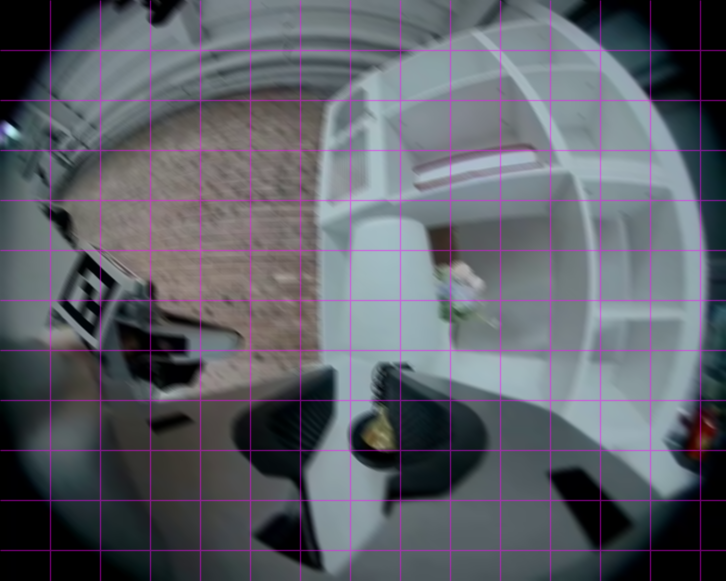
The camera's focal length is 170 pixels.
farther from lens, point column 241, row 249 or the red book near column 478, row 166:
Point column 241, row 249
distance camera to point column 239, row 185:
71 centimetres
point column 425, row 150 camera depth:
53 centimetres
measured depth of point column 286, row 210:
78 centimetres
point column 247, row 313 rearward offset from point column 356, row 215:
28 centimetres
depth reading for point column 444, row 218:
47 centimetres
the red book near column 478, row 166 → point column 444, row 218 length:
21 centimetres
